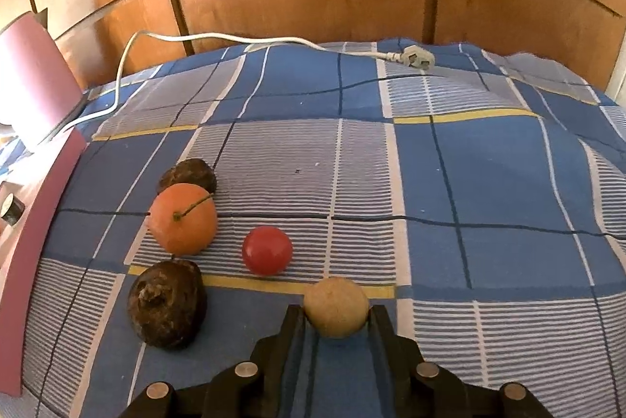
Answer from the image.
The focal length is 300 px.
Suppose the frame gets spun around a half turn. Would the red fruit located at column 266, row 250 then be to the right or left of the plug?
right
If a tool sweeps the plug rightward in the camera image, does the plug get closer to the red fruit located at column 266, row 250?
no
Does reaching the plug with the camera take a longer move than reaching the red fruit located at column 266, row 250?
yes
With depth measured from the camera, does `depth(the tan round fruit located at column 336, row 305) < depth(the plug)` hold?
yes
